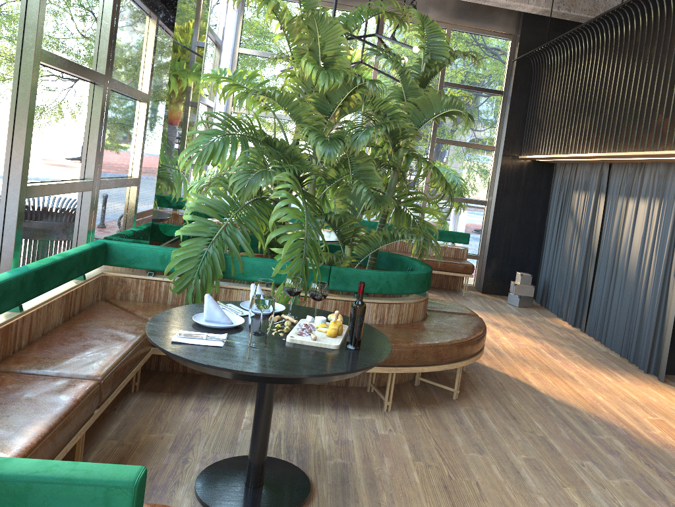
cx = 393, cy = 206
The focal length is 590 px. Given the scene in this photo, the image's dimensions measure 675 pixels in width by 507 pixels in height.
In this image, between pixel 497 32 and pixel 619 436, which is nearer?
pixel 619 436

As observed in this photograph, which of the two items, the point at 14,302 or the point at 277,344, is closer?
the point at 277,344

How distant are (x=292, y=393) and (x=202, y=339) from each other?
5.45 feet

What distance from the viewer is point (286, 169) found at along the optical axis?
13.5 ft

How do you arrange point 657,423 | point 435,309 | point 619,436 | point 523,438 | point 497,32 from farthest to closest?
1. point 497,32
2. point 435,309
3. point 657,423
4. point 619,436
5. point 523,438

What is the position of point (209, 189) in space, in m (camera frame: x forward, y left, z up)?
(4.12, 1.29, 0.12)

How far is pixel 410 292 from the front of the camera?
170 inches

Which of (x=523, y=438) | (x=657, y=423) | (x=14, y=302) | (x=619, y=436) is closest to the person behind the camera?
(x=14, y=302)

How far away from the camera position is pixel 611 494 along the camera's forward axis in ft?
10.4

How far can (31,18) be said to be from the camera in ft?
9.44

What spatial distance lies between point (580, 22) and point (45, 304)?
288 inches

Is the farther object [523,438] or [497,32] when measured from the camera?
[497,32]

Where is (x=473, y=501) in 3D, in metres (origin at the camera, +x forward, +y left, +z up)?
(2.89, -0.40, -1.45)

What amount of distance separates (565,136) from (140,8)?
16.2 feet

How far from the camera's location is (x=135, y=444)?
298cm

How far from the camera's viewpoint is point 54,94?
10.8 feet

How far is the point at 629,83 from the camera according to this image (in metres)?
5.74

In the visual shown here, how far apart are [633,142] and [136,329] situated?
15.0ft

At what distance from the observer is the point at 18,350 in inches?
111

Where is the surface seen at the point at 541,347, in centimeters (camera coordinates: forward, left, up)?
(599, -152, -144)

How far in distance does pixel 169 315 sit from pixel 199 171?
1.53 metres

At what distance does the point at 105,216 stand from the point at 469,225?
5.65 m

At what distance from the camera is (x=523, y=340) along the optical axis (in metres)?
6.18
